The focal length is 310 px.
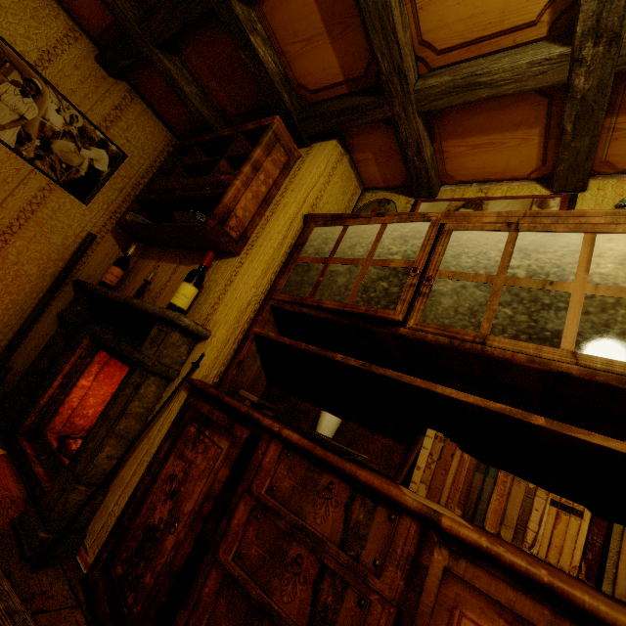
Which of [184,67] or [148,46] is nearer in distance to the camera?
[148,46]

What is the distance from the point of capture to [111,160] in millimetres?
2762

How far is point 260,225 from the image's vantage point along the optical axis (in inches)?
84.7

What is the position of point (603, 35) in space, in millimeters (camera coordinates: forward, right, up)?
(1225, 1135, 1085)

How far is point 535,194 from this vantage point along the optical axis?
193 cm

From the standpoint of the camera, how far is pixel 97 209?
108 inches

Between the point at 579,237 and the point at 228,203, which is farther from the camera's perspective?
the point at 228,203

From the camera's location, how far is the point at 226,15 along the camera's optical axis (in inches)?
69.9

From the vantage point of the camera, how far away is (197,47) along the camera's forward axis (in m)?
2.18

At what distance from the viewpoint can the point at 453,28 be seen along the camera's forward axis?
1499 millimetres

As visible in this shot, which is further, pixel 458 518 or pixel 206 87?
pixel 206 87

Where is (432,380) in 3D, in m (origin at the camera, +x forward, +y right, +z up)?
(1.60, 0.61, -0.35)

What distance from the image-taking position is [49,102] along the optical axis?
2.38 m

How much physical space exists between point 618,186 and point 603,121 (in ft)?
1.22

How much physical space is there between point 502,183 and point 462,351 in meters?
1.45

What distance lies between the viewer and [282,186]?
2.27 m

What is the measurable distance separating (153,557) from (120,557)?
239 millimetres

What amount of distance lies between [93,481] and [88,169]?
2453 mm

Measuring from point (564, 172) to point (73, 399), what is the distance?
3576mm

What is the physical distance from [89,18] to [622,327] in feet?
12.3

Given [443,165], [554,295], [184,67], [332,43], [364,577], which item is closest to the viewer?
[364,577]

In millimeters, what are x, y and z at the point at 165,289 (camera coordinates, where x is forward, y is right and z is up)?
(2328, -1095, 178)

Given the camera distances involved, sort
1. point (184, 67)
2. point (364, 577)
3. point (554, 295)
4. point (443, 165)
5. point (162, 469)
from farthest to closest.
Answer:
point (184, 67) > point (443, 165) > point (162, 469) > point (554, 295) > point (364, 577)
